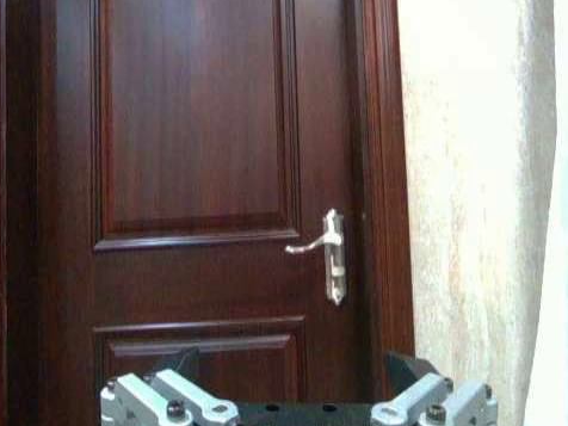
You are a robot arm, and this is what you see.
distance from camera to the spot at pixel (539, 81):
75.3cm.
the spot at pixel (73, 147) camera range:
83.3cm.
lens-to-spot at pixel (190, 254) distance:
82.0cm.
estimated 3D distance, the spot at pixel (190, 254) to the spot at pixel (73, 147):
31.1cm.
range the spot at pixel (539, 81) to the spot at pixel (442, 42):
19.1cm.
nearest pick (the spot at pixel (313, 20), the spot at pixel (7, 289)):
The spot at pixel (7, 289).
the spot at pixel (442, 42) observed depth:
76.0cm.
